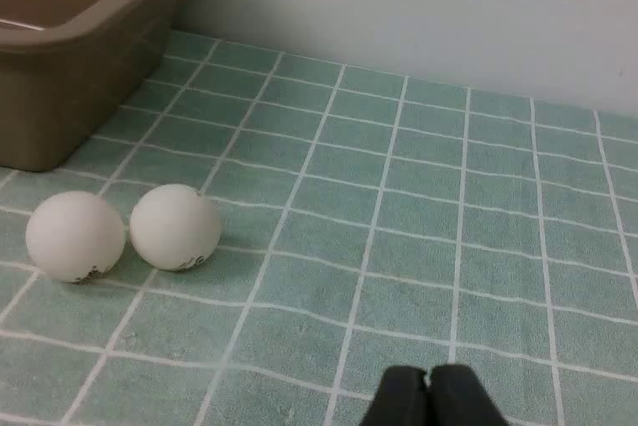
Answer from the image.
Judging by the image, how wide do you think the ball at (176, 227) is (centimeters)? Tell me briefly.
To fit around the ball at (176, 227), the fingers should spread 4.0 centimetres.
